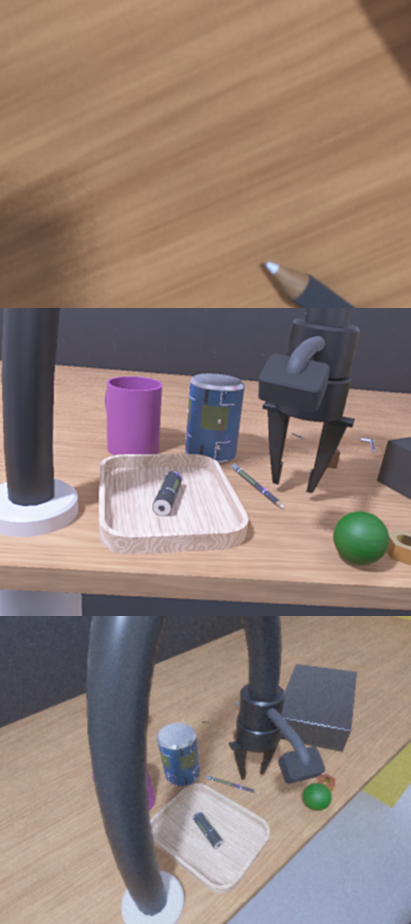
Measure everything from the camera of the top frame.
Looking at this photo, what's the depth of the spot at (315, 32)? Tell me briefly. -> The spot at (315, 32) sits about 158 millimeters away.
How far does the camera sit from the spot at (67, 127)? Tell me briefly. -> Maybe 168 millimeters.
Let me know the depth of the spot at (374, 176). Tell me briefly. -> Looks like 169 millimeters.
